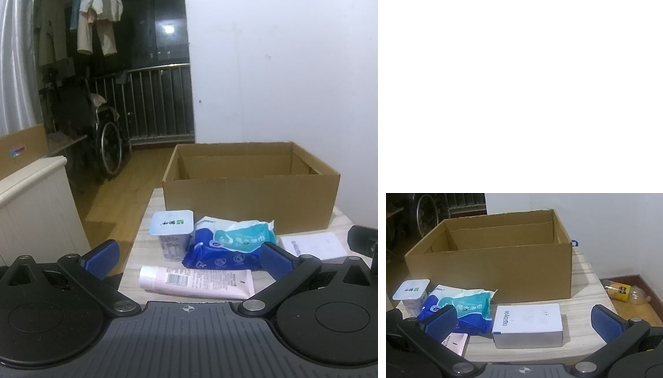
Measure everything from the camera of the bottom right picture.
- What is the length of the white box at [528, 329] at its widest or tallest, whichever is longer? Report lengths in inches. Tell me briefly.
- It comes to about 3.9 inches.
- Depth-wise, the white box at [528, 329] or the table at [585, 272]: which comes first? Tell me briefly.
- The white box, it seems.
